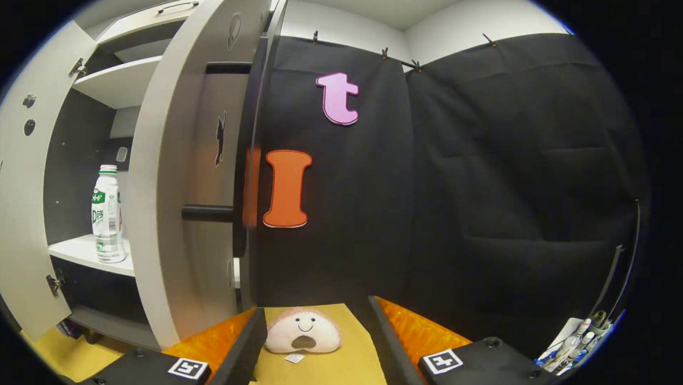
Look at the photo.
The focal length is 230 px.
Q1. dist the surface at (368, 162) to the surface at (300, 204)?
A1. 0.344 metres

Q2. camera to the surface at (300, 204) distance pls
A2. 0.793 metres

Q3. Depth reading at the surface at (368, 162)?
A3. 0.918 metres

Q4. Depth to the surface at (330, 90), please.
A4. 0.861 metres

